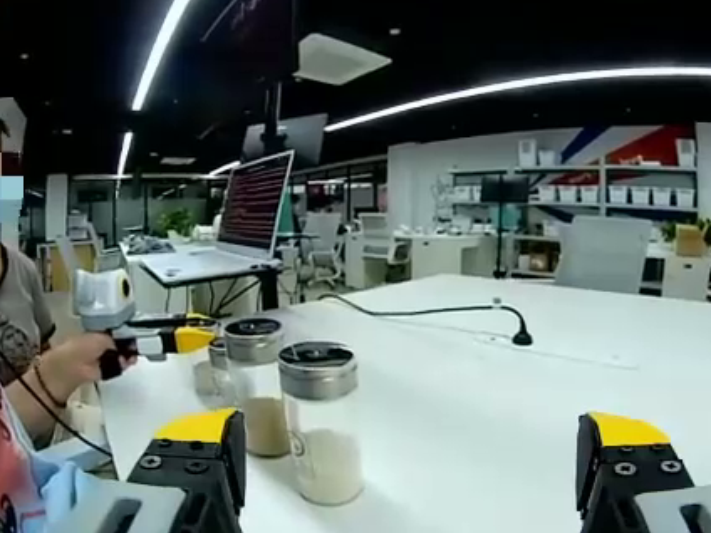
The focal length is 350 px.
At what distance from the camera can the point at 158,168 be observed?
5164mm

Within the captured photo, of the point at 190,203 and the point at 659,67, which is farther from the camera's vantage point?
the point at 190,203

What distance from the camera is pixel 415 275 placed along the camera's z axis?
390.3cm

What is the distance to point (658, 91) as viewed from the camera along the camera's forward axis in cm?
293.6

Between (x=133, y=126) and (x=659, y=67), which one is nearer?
(x=659, y=67)

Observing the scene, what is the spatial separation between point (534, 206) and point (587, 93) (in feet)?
6.659

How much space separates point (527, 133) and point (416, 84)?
2.160 meters

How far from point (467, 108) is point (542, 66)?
204.7cm

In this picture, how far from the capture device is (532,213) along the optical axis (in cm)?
505.0

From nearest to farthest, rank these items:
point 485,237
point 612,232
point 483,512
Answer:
point 483,512
point 612,232
point 485,237

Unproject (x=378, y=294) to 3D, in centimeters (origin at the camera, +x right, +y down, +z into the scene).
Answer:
(6.4, 8.0, 101.8)

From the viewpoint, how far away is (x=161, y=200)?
16.570 feet

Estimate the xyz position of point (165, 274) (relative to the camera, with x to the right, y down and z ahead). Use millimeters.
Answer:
(-395, 17, 656)

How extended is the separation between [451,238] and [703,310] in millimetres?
3262

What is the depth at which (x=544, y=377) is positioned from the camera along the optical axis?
1.396 ft

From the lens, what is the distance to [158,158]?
5120mm

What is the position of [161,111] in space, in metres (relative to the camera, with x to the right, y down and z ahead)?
(-3.001, -2.246, 4.383)

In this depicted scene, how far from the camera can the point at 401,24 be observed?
8.438 ft

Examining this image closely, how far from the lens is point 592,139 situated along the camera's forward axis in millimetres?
4126

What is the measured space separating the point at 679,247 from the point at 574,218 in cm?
161.1

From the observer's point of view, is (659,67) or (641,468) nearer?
(641,468)

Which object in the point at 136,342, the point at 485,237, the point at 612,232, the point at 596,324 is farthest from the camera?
the point at 485,237

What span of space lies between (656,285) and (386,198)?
4.308 m
